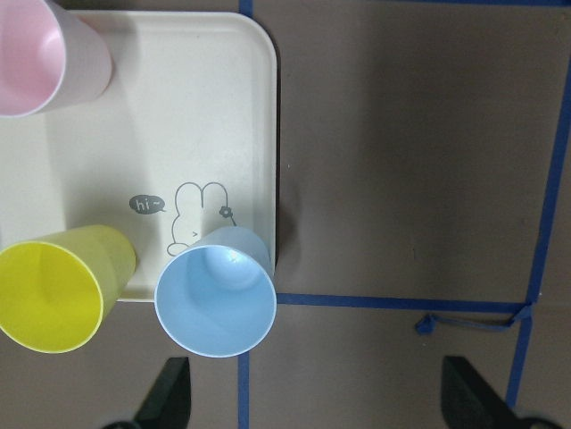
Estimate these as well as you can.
<question>What forward advance puts the fingertips level with the light-blue cup at (215, 292)? Report lengths in inches.</question>
<answer>approx. 6.4 inches</answer>
<question>what's the side-to-side gap from the fingers to the yellow cup at (64, 279)
Report lengths in inches.</question>
<answer>left by 7.1 inches</answer>
<question>What side-to-side motion aligns the claw with the light-blue cup at (215, 292)? Report lengths in inches.</question>
<answer>left by 2.8 inches</answer>
<question>So how far away from us is the yellow cup at (64, 279) in this picture? Report lengths in inches.</question>
<answer>approx. 12.1 inches</answer>
